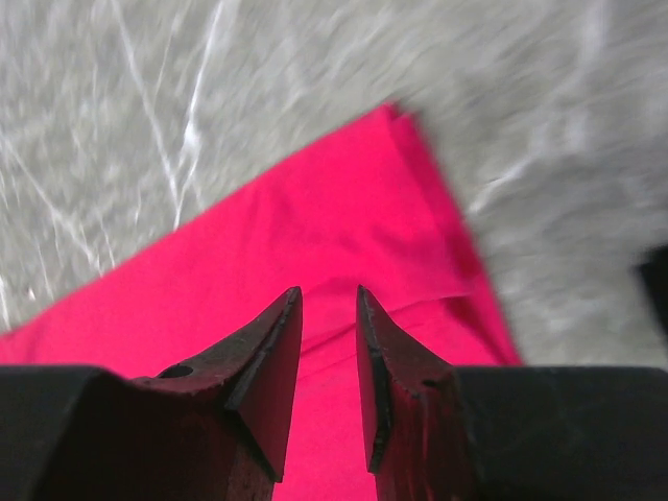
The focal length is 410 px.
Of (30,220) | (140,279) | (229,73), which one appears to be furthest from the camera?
(30,220)

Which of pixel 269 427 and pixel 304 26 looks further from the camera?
pixel 304 26

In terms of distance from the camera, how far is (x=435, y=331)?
22.1 centimetres

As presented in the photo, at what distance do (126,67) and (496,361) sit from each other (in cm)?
29.2

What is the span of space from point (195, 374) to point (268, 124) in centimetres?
19.1

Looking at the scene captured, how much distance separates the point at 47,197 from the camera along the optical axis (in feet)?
1.064

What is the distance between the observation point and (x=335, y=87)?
0.220 metres

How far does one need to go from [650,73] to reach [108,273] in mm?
354

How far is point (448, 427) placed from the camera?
35 millimetres

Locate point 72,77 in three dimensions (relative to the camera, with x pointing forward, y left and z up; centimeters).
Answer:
(28.8, 19.2, 12.1)

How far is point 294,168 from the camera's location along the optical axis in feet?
0.771

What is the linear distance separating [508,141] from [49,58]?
0.318 m

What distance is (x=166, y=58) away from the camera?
0.256 meters

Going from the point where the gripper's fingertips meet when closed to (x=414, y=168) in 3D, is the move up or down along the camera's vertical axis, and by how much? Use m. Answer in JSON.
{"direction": "up", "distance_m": 0.060}

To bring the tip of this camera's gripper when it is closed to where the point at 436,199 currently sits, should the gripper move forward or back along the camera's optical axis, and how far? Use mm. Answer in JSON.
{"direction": "forward", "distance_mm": 62}

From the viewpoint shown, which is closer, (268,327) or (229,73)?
(268,327)

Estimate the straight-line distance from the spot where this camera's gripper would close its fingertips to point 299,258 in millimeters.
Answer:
100

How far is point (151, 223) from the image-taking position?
28.9 centimetres

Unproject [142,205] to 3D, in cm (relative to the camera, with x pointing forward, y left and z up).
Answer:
(28.8, 14.1, 3.1)

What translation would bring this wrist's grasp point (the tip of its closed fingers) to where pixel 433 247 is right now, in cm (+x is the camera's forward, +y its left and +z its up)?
(6.7, -5.3, 1.9)

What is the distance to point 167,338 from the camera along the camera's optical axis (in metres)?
0.301

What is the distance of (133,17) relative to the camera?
0.258m

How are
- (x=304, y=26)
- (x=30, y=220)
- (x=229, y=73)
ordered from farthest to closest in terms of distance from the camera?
(x=30, y=220)
(x=229, y=73)
(x=304, y=26)

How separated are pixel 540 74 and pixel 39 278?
15.85 inches

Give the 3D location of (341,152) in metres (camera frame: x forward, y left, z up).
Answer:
(0.222, 0.000, 0.052)

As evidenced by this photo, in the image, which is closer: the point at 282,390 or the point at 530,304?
the point at 282,390
